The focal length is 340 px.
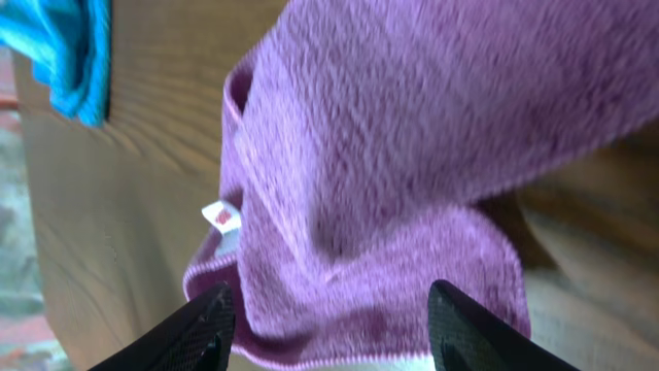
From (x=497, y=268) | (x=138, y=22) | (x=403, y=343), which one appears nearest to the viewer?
(x=497, y=268)

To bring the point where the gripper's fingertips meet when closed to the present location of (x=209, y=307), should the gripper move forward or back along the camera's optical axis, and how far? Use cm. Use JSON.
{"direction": "back", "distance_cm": 1.8}

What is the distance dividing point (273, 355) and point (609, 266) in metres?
0.14

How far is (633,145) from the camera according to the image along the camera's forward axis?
3.59 inches

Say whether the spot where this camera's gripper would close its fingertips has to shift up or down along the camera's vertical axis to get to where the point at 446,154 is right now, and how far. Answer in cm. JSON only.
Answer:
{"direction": "up", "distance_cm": 4.4}

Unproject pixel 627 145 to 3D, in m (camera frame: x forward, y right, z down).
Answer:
(0.092, 0.084, -0.011)

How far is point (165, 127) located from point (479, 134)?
23.1 cm

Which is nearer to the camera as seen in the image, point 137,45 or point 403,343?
point 403,343

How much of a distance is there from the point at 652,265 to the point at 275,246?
135 mm

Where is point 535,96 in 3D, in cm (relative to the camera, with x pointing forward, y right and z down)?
(9.2, 5.8, -2.4)

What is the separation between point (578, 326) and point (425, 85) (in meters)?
0.09

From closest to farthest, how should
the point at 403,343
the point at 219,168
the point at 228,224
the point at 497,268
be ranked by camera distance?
1. the point at 497,268
2. the point at 403,343
3. the point at 228,224
4. the point at 219,168

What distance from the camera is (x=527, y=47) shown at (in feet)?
0.30

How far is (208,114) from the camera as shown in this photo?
0.21 meters

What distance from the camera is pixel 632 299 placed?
0.10m

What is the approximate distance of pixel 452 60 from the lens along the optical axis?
0.10 meters

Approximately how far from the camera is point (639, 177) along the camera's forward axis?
9.1 cm

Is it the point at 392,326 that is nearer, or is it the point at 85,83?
the point at 392,326

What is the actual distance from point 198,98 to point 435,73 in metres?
0.17

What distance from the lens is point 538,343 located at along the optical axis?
11.3 centimetres

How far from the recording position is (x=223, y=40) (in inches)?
7.67

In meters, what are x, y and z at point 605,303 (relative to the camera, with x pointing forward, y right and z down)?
(0.100, 0.085, 0.036)

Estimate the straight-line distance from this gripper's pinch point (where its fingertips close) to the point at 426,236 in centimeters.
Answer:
4.8

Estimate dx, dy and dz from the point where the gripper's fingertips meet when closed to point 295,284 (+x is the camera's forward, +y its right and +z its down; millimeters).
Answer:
(67, -15, 14)

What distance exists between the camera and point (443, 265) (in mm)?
123

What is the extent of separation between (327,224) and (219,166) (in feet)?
0.40

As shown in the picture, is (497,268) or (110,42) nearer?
(497,268)
